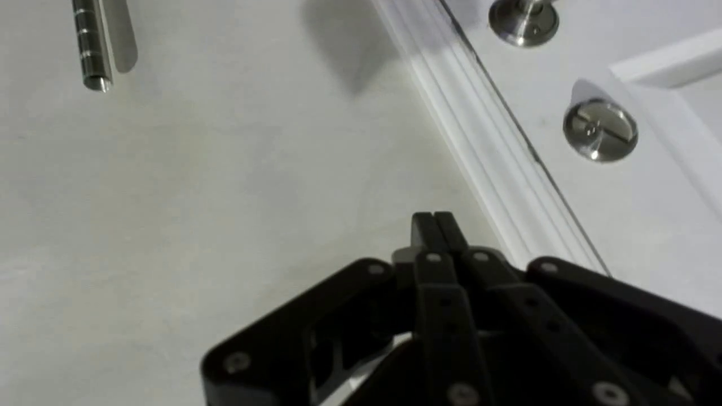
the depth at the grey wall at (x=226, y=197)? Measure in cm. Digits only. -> 36.2
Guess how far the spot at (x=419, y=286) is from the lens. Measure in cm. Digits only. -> 10.7
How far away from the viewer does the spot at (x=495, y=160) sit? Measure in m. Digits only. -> 0.389
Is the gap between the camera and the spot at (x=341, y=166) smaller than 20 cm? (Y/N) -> N
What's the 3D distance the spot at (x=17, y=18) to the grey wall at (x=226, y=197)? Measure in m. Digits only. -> 0.286
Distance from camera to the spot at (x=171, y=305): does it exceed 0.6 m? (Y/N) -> N
